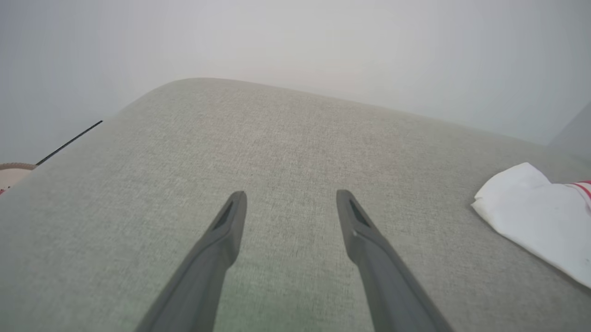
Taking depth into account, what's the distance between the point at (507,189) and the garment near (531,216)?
3.3 cm
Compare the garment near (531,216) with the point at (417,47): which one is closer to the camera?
the garment near (531,216)
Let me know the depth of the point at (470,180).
22.5 cm
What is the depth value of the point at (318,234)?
16.8 cm
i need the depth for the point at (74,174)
20.2 cm
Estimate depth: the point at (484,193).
21.0 cm
